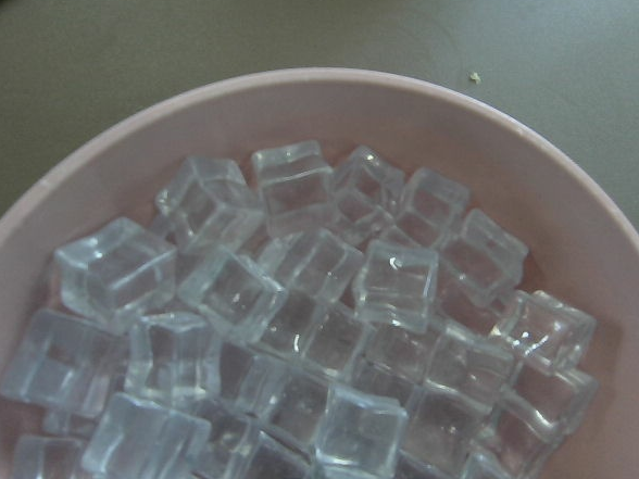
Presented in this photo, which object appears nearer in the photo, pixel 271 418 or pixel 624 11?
pixel 271 418

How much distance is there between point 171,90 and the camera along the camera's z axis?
0.716 ft

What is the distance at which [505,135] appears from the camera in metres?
0.14

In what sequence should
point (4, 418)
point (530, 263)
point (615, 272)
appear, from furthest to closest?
point (530, 263), point (615, 272), point (4, 418)

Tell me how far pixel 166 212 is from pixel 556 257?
125mm

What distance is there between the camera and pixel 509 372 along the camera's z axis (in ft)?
0.55

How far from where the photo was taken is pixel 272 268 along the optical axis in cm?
15.3

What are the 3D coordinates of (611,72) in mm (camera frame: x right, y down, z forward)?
(160, -92, 277)

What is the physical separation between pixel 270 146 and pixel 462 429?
0.373 feet

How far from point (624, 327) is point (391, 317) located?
71 mm

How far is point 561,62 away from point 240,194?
0.21 meters

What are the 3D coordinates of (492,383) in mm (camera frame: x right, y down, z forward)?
(58, 49, 170)

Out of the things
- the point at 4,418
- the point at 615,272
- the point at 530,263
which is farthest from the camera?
the point at 530,263

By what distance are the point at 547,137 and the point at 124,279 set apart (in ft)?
0.73

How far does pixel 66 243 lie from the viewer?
12.8 centimetres

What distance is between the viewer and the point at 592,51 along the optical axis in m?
0.28

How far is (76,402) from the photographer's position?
0.443ft

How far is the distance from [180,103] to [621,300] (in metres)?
0.14

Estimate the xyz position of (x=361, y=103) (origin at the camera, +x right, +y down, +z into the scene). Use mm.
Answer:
(12, -38, 139)

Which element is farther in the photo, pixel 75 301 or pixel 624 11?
pixel 624 11

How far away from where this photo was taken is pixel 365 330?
17.0cm

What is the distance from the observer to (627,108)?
0.28 meters

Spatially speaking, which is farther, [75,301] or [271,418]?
[271,418]
